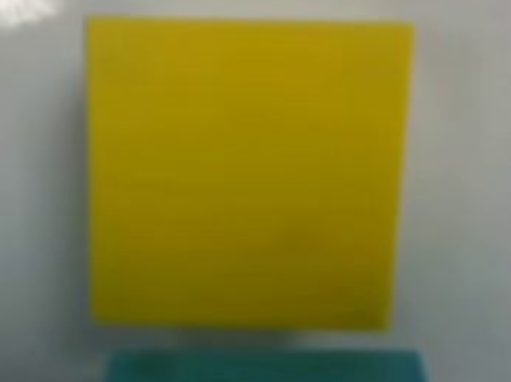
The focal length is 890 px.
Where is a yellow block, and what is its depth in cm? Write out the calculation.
Position in the image: (245, 137)
Edges: (89, 169), (397, 176)
Size in pixels = sqrt((397 - 89)^2 + (176 - 169)^2) = 308 px
Real size ≈ 4.0 cm
Depth = focal length * real size / size in pixels = 890 * 4.0 / 308 = 11.6 cm
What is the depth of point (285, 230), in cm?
11.5
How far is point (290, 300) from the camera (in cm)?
11.7
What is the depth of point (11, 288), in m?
0.162
